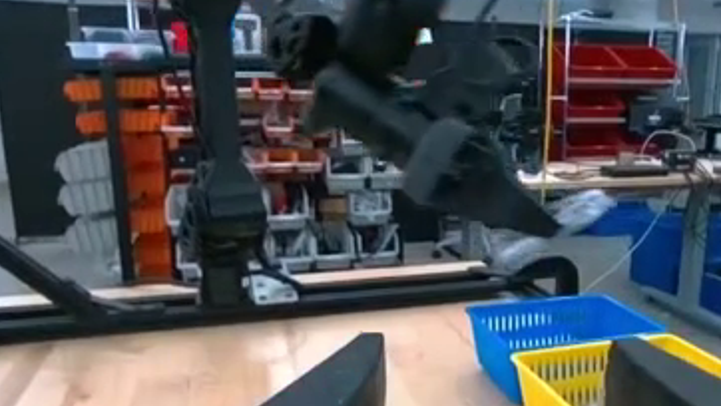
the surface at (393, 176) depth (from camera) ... 231cm
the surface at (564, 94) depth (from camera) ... 401cm
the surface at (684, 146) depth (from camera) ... 291cm
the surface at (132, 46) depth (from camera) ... 262cm
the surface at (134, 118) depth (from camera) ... 258cm
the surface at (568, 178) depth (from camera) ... 250cm
